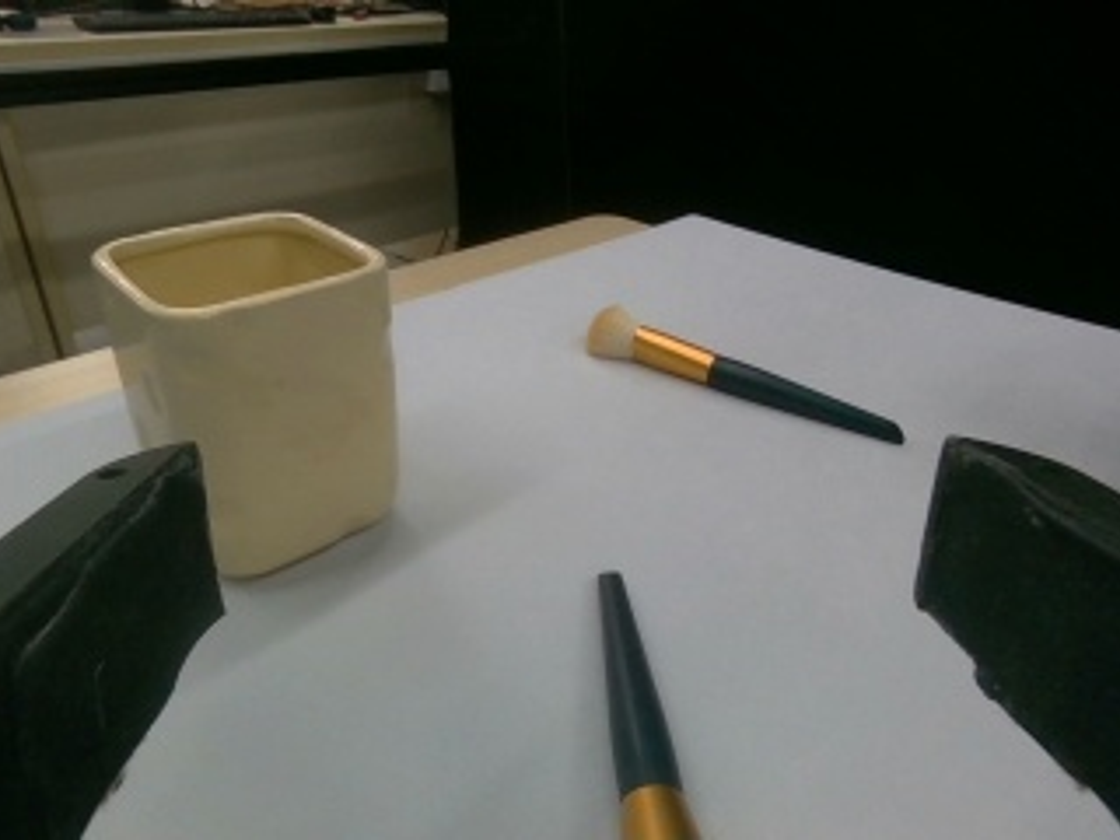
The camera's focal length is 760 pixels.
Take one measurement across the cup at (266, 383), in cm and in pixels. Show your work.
Real size ≈ 13.0 cm
Edge pixels: (229, 218), (304, 553)
Size in the image = √((304 − 229)² + (553 − 218)²) = 343 px
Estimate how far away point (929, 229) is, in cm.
97.8
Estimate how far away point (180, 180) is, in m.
1.453
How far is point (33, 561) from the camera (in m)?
0.063
